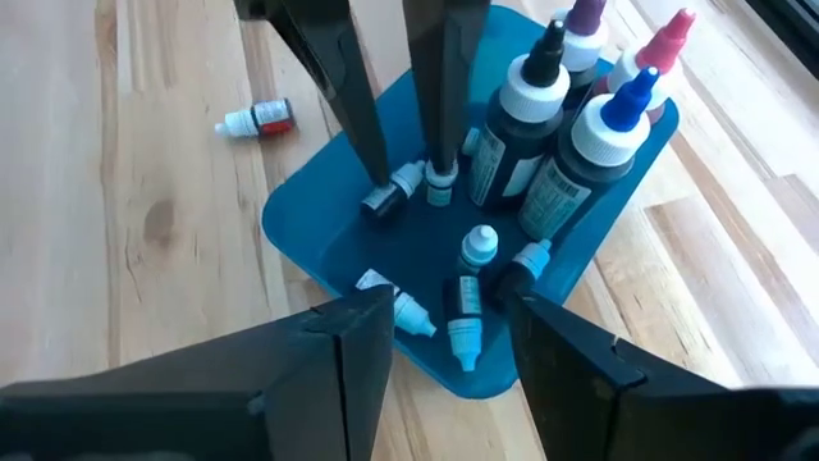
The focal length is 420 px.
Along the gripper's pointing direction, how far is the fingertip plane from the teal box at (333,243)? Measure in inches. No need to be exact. 5 in
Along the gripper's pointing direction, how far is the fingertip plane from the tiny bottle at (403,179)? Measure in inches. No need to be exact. 6 in
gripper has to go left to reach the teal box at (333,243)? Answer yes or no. yes
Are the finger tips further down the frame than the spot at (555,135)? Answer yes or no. yes
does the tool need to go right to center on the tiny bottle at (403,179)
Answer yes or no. no
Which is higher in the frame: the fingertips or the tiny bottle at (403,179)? the tiny bottle at (403,179)
